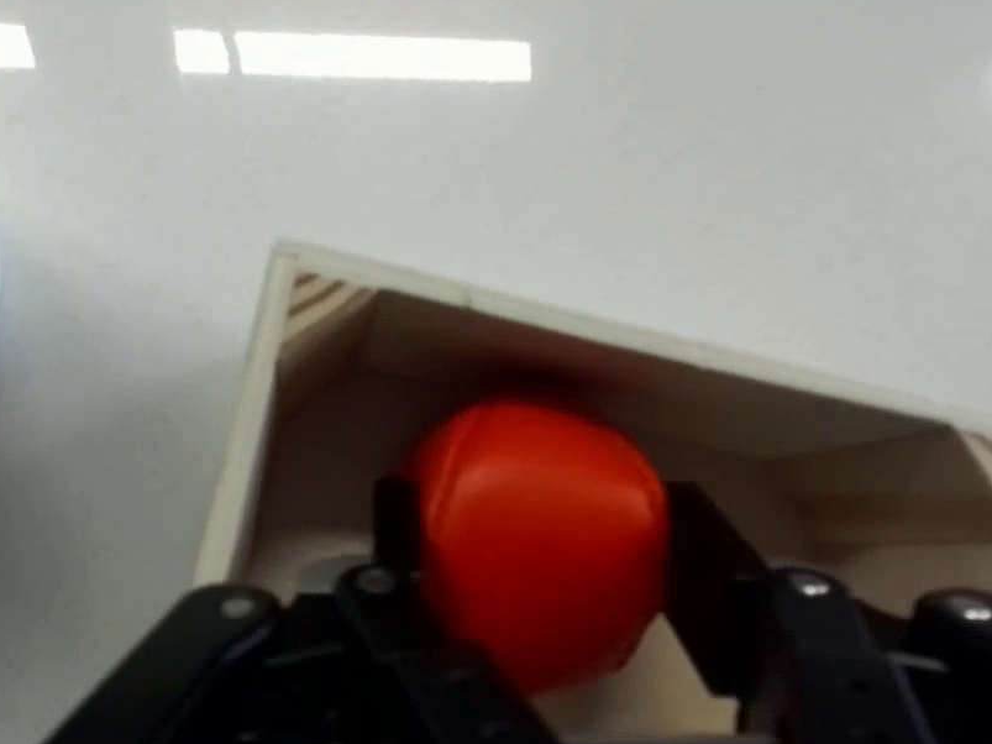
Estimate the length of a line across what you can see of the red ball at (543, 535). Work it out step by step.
Actual size: about 4.9 cm
Endpoints: (528, 403), (562, 686)
Size in pixels = sqrt((562 - 528)^2 + (686 - 403)^2) = 285 px
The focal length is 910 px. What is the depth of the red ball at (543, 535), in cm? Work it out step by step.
Depth = focal length * actual size / size in pixels = 910 * 4.9 / 285 = 15.6 cm
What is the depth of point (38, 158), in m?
0.202
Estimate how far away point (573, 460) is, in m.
0.154
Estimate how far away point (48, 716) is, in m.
0.187
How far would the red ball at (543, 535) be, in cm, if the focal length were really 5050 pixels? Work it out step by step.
Depth = focal length * actual size / size in pixels = 5050 * 4.9 / 285 = 86.8 cm
